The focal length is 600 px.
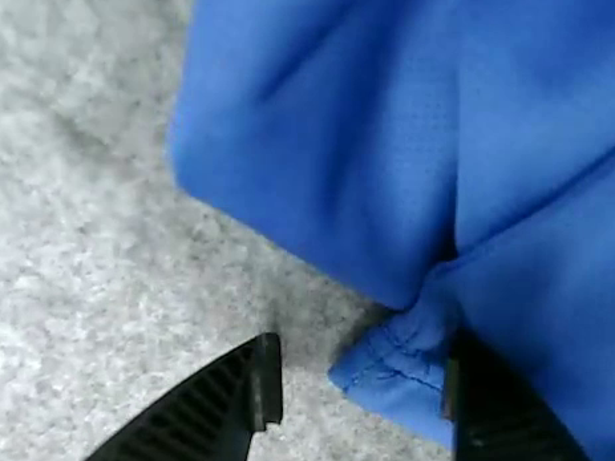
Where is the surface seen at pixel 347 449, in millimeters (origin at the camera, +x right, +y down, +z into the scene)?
(9, 49, 134)

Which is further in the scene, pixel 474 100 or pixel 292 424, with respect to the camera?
pixel 292 424

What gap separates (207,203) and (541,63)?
58 mm

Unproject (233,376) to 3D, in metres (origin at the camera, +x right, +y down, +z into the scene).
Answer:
(-0.014, 0.028, 0.113)

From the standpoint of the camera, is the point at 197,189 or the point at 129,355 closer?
the point at 197,189

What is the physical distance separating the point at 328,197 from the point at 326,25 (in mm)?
28

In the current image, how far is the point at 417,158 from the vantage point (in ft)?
0.34

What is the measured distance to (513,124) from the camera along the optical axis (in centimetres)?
9.6

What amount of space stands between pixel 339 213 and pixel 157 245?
3.4 cm

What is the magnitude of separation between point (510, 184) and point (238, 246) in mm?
49

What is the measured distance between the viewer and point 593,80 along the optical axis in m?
0.10

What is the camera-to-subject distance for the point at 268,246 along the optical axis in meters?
0.11

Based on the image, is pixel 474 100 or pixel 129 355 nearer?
pixel 474 100

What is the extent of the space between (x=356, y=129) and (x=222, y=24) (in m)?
0.03

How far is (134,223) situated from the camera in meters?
0.11

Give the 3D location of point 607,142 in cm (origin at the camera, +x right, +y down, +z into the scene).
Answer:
(4.8, -1.4, 9.9)

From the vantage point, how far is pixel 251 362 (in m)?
0.12

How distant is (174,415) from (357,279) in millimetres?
40

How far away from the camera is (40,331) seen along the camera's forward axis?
12.0cm

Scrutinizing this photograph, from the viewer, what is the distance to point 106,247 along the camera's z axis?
11.2 cm

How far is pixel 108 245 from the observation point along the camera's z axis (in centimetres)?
11.1
